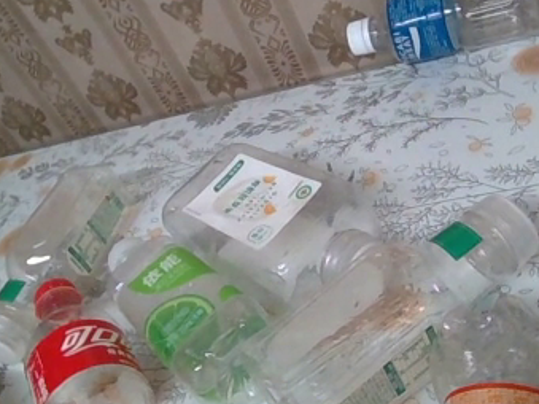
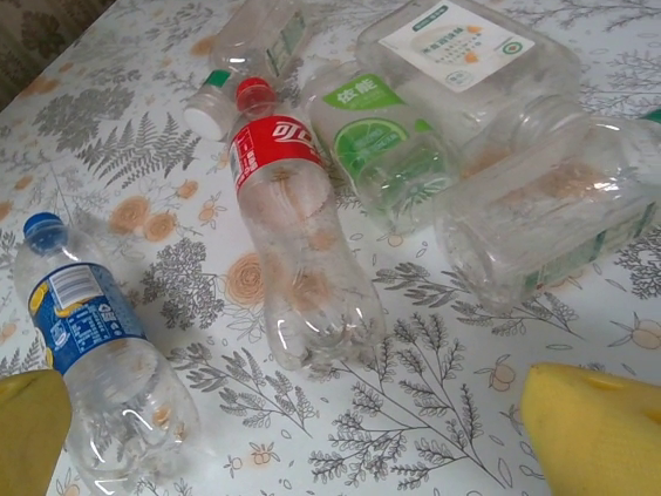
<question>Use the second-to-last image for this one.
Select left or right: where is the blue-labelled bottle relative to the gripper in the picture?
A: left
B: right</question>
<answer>B</answer>
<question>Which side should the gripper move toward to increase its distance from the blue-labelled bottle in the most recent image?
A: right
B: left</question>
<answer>A</answer>
